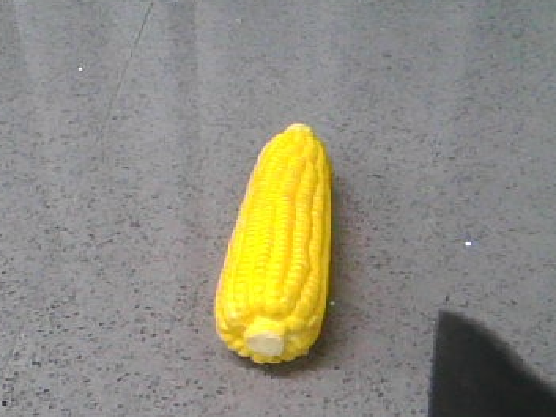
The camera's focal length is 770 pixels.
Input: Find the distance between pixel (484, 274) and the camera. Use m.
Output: 0.418
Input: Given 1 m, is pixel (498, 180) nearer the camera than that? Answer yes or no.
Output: yes
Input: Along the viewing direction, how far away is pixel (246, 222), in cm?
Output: 38.4
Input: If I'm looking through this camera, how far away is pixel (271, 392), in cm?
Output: 35.2
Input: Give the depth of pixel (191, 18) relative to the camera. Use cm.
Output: 67.7
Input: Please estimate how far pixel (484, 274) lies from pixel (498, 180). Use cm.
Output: 9.0
